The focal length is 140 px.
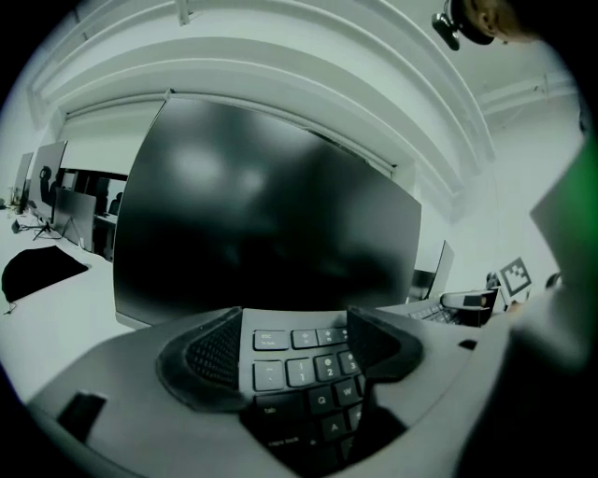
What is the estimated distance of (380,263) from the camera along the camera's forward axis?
233 mm

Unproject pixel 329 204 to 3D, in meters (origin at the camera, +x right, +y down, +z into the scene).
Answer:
(0.042, -0.046, 0.192)

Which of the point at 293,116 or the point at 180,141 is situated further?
the point at 293,116

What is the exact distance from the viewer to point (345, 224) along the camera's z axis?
0.202 metres

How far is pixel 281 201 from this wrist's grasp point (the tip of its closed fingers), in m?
0.118

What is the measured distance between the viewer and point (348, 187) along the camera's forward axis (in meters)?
0.202

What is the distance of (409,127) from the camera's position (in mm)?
725

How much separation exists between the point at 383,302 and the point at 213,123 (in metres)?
0.405

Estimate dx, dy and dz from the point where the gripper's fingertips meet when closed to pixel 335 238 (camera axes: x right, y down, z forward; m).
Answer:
(0.044, -0.053, 0.088)

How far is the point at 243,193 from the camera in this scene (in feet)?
0.501

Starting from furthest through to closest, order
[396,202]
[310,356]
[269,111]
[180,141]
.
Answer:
[269,111], [396,202], [180,141], [310,356]

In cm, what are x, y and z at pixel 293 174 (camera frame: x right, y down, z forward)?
(-0.7, -8.2, 17.2)

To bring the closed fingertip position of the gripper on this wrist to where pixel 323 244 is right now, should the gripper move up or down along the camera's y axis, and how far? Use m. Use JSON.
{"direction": "up", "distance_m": 0.045}

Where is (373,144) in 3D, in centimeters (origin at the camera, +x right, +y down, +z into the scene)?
(53.6, -68.1, 84.2)

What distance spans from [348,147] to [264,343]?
3.768 ft

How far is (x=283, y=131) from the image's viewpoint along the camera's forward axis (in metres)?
0.165

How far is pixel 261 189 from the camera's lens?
0.159 meters

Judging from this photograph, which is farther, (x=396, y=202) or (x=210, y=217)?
(x=396, y=202)

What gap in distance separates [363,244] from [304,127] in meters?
0.936

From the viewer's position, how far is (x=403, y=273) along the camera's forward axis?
26.3 centimetres

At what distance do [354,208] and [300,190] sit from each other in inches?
3.57

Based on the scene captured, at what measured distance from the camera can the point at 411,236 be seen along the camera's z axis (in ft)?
0.879

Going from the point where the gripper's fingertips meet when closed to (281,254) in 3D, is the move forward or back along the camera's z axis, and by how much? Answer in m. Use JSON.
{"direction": "forward", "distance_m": 0.062}

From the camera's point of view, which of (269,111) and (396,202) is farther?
(269,111)

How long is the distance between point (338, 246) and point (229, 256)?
14.5cm

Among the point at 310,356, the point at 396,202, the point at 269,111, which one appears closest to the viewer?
the point at 310,356

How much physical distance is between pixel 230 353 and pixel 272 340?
2.6 centimetres
